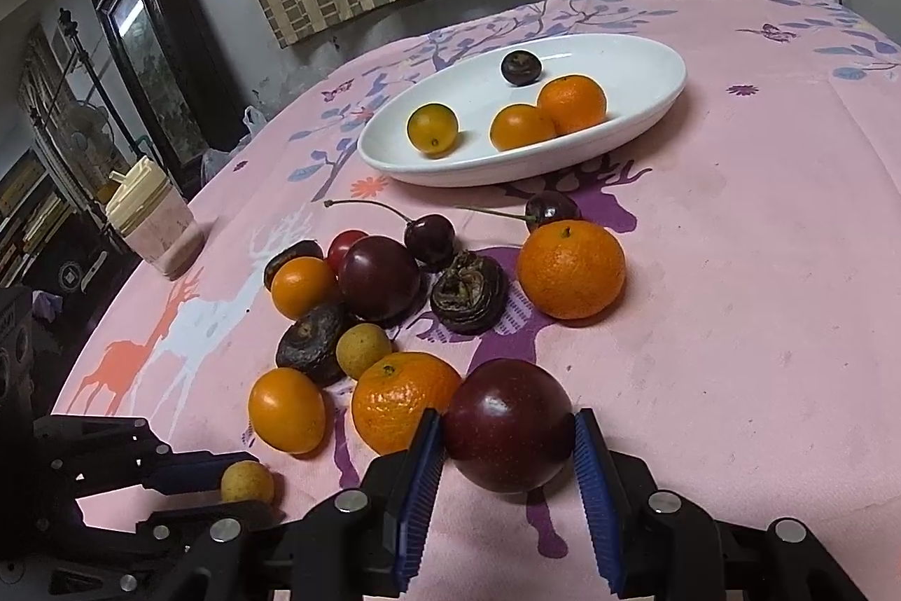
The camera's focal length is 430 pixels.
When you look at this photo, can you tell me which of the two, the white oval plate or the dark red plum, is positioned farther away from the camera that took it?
The white oval plate
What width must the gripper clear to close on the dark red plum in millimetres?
Approx. 37 mm
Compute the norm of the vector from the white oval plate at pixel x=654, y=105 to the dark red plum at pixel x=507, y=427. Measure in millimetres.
Approx. 198 mm
